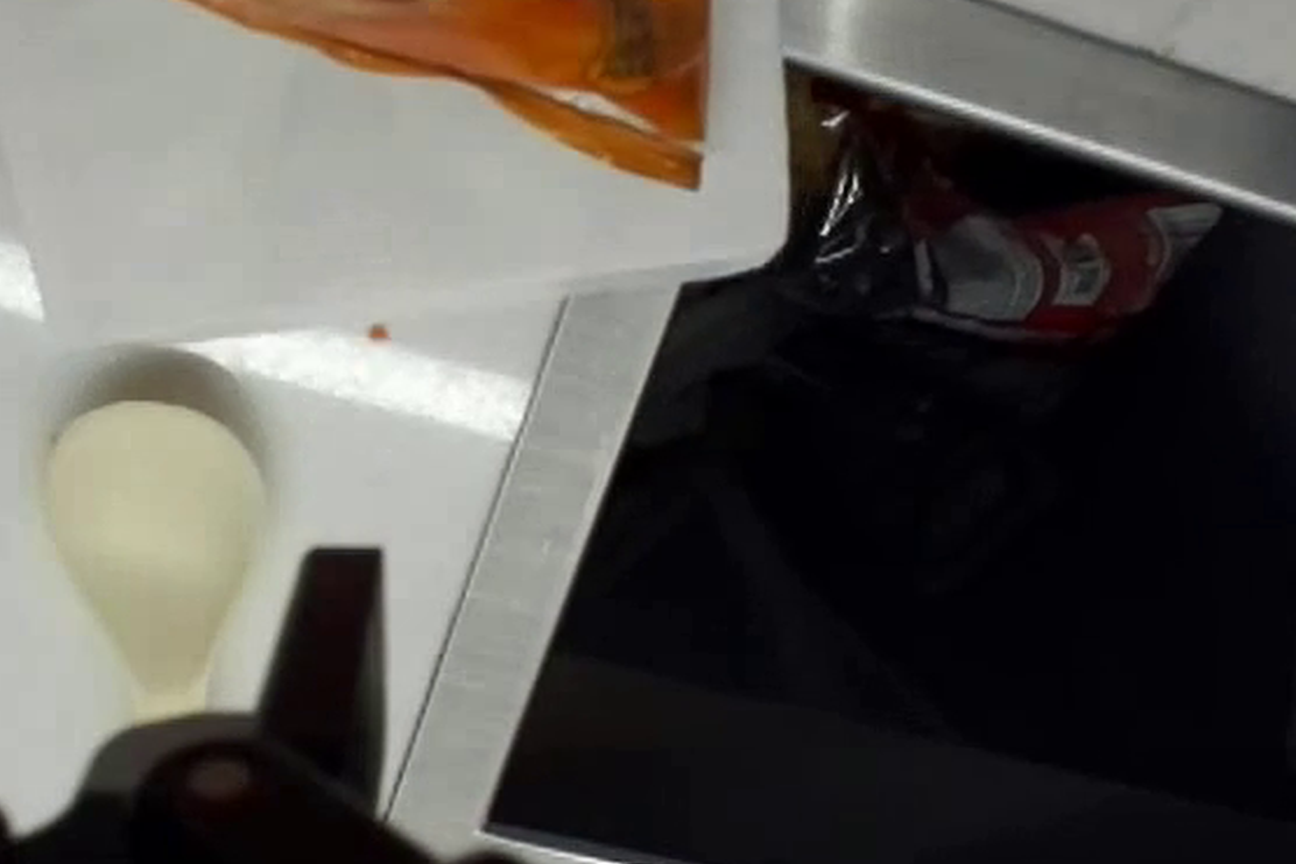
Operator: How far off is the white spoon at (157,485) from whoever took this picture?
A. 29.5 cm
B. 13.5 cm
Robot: A
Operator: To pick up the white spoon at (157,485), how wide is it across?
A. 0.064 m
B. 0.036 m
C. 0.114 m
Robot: B
